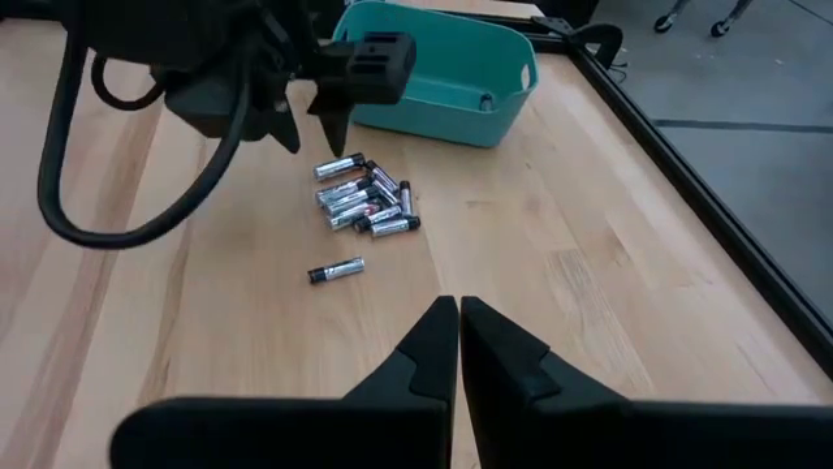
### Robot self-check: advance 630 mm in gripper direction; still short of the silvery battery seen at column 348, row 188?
Nope.

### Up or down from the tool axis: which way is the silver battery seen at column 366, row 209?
down

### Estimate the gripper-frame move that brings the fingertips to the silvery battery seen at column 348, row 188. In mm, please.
74 to the left, 34 down, 267 forward

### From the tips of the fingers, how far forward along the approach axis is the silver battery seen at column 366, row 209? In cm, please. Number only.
25

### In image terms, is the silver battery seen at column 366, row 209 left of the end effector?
Yep.

